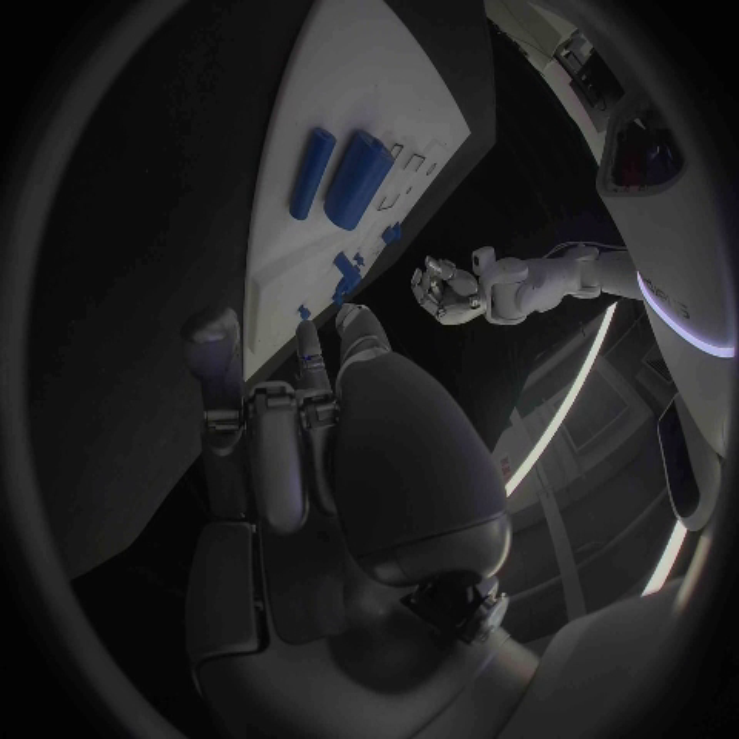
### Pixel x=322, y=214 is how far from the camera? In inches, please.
Estimated at 6.4 inches.

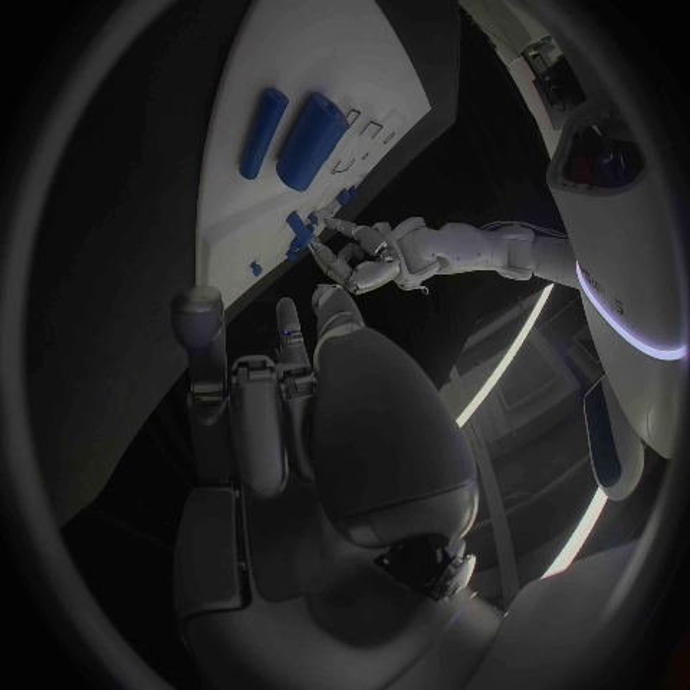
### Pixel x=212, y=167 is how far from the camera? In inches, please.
Estimated at 3.2 inches.

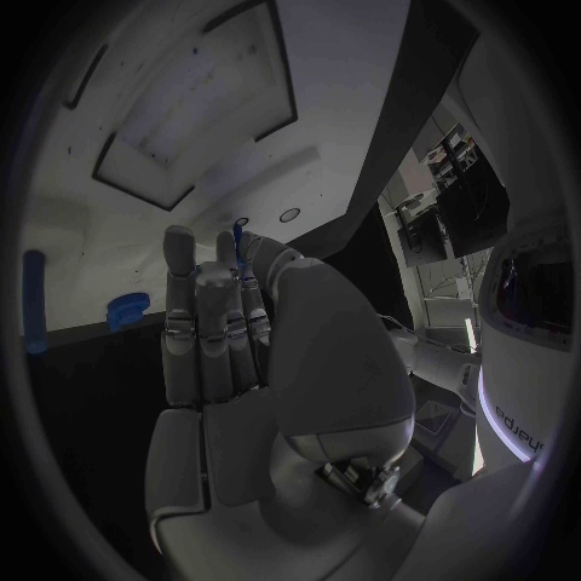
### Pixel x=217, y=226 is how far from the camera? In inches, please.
Estimated at 4.7 inches.

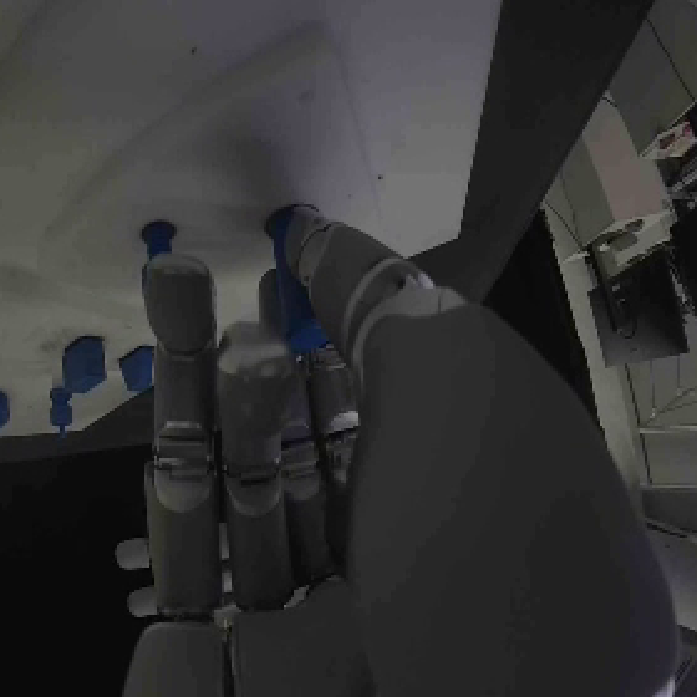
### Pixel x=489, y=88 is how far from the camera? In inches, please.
Estimated at 4.0 inches.

